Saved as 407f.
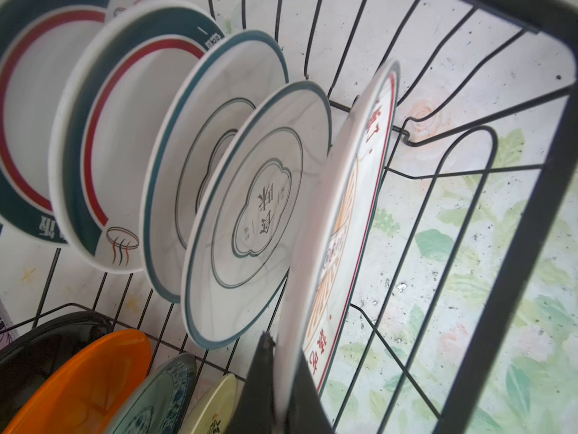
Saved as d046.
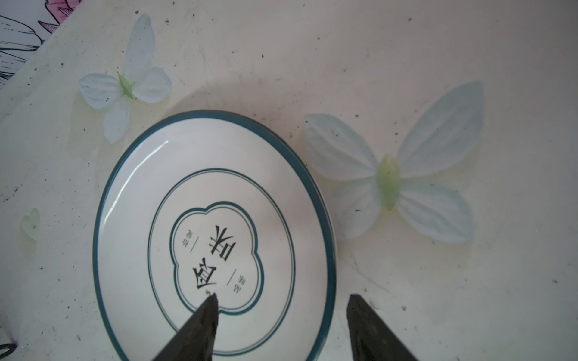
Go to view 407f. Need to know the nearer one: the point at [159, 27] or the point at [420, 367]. point at [159, 27]
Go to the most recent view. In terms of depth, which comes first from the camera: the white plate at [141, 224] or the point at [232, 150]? point at [232, 150]
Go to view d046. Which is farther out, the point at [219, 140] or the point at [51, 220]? point at [51, 220]
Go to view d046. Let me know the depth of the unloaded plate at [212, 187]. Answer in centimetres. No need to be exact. 14
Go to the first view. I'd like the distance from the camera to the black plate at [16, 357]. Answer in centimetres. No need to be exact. 18
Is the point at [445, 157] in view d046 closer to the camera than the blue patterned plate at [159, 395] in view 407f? Yes.
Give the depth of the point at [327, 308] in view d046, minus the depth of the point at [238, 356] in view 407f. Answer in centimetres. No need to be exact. -18
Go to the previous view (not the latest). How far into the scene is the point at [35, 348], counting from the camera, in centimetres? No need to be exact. 19
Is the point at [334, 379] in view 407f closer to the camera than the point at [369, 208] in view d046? No.
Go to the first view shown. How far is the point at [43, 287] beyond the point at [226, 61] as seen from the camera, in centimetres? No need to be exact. 16
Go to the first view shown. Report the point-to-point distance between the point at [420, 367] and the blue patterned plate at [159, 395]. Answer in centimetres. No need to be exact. 27
